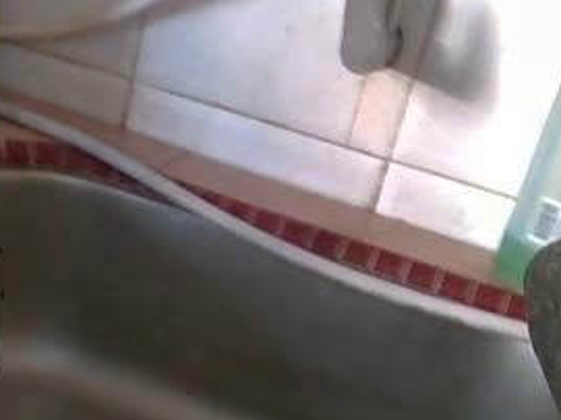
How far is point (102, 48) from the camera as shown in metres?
0.590

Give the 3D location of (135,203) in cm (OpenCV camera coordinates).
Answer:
(-9.0, -0.4, 51.1)

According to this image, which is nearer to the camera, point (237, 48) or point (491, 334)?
point (491, 334)

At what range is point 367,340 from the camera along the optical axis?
0.488 m

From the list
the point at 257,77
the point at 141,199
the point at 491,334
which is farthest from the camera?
the point at 257,77

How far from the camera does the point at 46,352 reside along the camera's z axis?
0.540 metres

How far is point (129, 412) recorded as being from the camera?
0.530 m

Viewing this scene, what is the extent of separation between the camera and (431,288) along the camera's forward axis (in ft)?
1.591

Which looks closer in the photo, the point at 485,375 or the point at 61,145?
the point at 485,375

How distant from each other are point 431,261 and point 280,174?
0.413 ft

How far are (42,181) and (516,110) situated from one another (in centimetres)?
29.7

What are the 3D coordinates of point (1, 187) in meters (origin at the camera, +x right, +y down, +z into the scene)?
(-0.173, -0.014, 0.501)

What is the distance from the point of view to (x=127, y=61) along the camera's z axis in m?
0.588

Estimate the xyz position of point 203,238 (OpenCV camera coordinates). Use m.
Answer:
(-0.047, 0.017, 0.502)

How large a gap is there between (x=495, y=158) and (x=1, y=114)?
326 millimetres

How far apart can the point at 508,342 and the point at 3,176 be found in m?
0.309

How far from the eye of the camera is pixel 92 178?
521mm

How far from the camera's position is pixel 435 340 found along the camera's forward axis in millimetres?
475

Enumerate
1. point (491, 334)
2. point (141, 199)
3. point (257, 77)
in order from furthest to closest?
point (257, 77) > point (141, 199) > point (491, 334)

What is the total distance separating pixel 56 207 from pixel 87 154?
42mm

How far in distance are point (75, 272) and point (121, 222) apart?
48 millimetres

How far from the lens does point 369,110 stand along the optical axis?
55.4 cm

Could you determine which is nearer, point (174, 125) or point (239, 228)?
point (239, 228)
